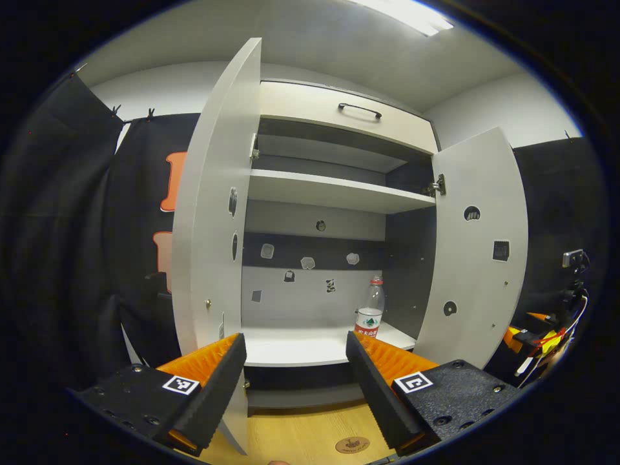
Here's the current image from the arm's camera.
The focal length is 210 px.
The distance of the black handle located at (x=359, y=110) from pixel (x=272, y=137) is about 244 mm.
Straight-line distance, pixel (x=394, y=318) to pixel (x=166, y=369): 685 mm.
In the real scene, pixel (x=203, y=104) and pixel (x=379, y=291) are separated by 1179 mm, point to point.
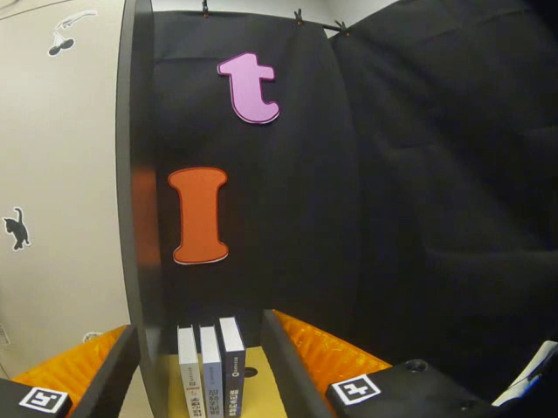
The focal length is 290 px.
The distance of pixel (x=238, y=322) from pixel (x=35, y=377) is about 978 mm.
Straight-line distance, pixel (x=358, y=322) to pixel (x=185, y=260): 753 mm.
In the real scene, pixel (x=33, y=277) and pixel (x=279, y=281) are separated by 839 mm, point to point.
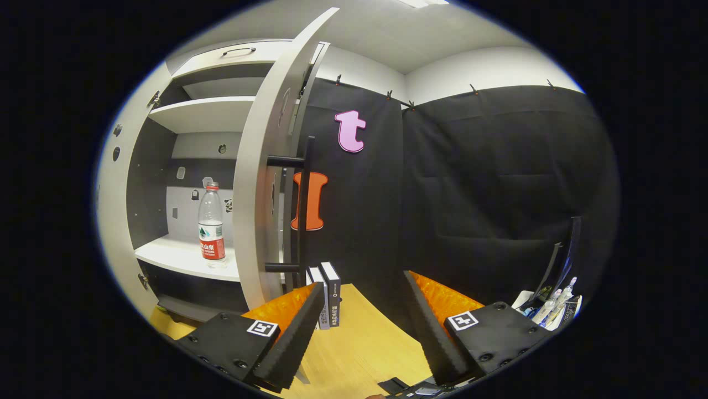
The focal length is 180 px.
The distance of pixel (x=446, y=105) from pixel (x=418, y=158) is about 511 mm.
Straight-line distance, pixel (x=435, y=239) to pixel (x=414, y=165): 556 mm.
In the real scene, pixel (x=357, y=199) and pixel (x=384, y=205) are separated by 184 mm, point to point.
